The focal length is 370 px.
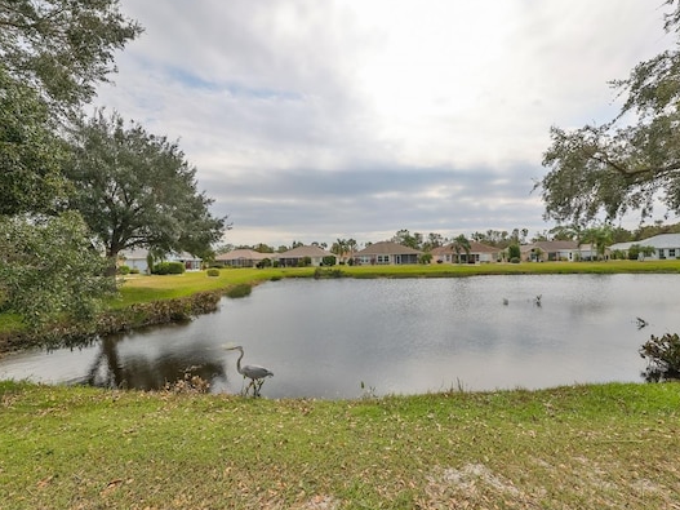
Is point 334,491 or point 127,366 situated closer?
point 334,491

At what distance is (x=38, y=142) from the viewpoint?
5.92 m

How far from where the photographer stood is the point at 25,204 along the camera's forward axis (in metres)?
6.56

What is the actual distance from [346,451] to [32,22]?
397 inches

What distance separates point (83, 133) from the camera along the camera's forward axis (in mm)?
18177

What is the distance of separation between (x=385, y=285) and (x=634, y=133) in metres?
25.7

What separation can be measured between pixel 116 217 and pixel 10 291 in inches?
614

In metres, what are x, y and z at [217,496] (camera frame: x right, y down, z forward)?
(-1.16, 2.28, 3.45)

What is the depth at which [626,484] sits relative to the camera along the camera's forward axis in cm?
367

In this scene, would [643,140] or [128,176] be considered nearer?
[643,140]

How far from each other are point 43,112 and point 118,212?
14521mm

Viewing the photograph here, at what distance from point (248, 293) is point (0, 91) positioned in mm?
24901

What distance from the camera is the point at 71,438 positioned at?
455cm

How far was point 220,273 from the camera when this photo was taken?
44.9 meters

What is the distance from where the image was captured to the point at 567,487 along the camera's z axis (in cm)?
362

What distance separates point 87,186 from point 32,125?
48.2 ft

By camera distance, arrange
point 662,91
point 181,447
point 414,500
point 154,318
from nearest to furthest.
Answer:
point 414,500
point 181,447
point 662,91
point 154,318

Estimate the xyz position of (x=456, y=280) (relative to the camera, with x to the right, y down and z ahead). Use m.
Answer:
(11.82, 2.66, 37.85)

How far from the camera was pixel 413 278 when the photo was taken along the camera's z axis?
1634 inches

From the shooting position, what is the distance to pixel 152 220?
19.0m

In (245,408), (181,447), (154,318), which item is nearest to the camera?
(181,447)

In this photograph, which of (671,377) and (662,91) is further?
(671,377)

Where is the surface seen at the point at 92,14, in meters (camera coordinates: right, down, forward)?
(-5.51, -5.32, 8.19)
